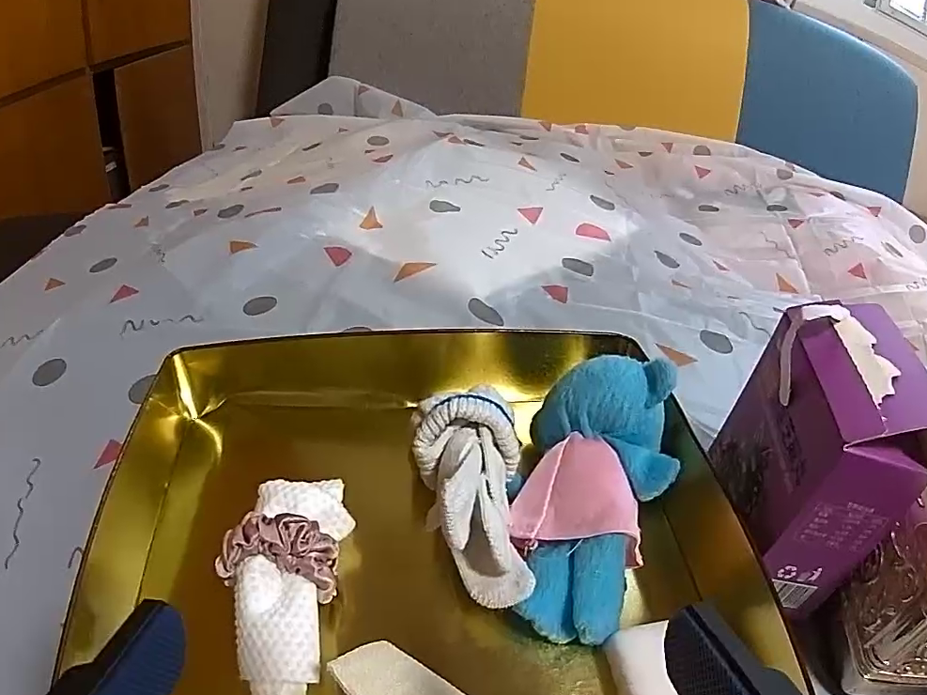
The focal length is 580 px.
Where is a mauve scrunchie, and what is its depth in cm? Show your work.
Pixel: (284, 542)
Endpoints: (223, 542), (336, 561)
Size in pixels = √((336 − 223)² + (561 − 542)²) = 115 px
Actual size ≈ 4.9 cm
Depth = focal length × actual size / size in pixels = 580 × 4.9 / 115 = 24.7 cm
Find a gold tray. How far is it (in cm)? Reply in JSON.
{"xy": [127, 490], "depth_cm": 24.9}
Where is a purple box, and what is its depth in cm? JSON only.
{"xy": [833, 455], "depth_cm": 18.3}
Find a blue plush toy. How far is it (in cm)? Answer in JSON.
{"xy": [594, 509], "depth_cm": 24.5}
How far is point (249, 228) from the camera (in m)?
0.512
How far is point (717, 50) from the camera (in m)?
0.735
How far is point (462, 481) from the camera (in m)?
0.231
